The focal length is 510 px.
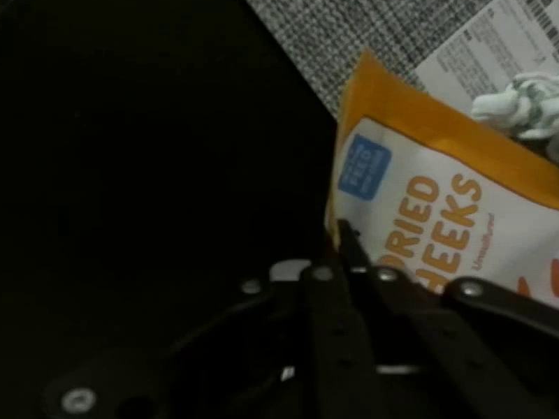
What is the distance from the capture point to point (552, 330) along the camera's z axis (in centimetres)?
11.1

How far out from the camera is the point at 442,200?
176 millimetres

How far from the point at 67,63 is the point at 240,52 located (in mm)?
57

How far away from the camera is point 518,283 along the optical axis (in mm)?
184

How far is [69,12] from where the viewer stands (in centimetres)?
15.8

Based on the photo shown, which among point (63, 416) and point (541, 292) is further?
point (541, 292)

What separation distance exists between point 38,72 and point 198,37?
0.176 ft

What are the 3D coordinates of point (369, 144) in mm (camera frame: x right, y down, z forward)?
(29, -21, 171)

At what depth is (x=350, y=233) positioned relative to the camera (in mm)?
157

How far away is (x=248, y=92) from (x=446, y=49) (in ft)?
0.24

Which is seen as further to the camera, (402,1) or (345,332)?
(402,1)

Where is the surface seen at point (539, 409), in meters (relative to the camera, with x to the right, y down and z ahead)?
(0.038, 0.029, 0.080)

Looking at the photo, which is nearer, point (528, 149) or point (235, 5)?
point (235, 5)

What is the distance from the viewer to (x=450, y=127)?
0.17 m

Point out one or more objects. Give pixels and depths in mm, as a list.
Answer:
- packet (450,211): 177 mm

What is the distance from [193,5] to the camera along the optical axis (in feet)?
0.55

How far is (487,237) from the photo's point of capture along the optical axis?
0.18m

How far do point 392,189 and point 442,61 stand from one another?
5.4cm
